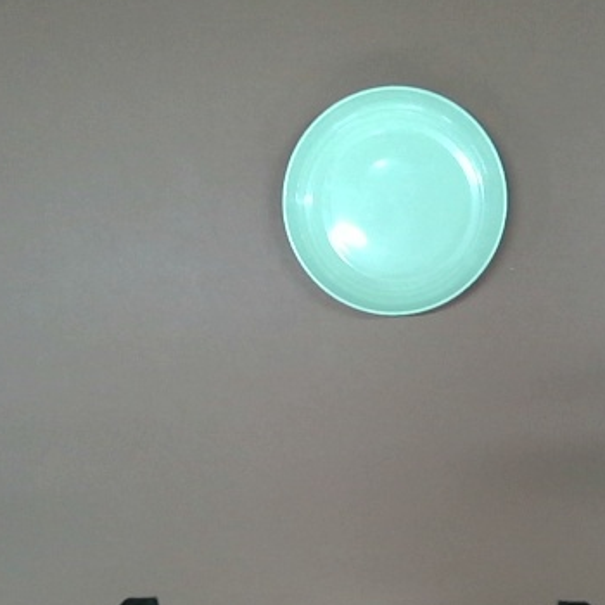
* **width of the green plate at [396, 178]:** 8 inches.
